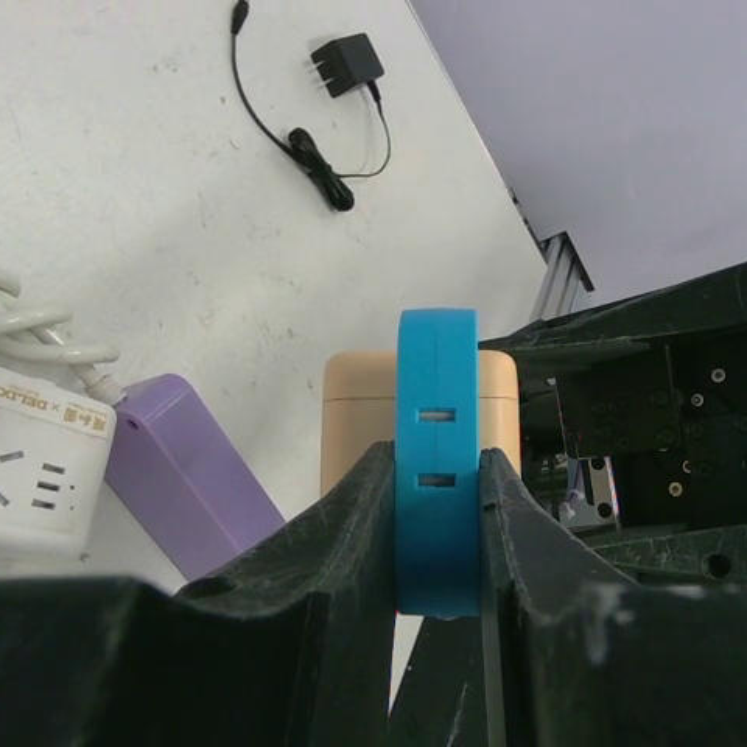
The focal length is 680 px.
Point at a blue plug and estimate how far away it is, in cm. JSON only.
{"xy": [436, 405], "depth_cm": 13.0}
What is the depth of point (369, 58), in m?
0.520
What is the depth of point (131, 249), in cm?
34.3
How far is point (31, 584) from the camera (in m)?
0.034
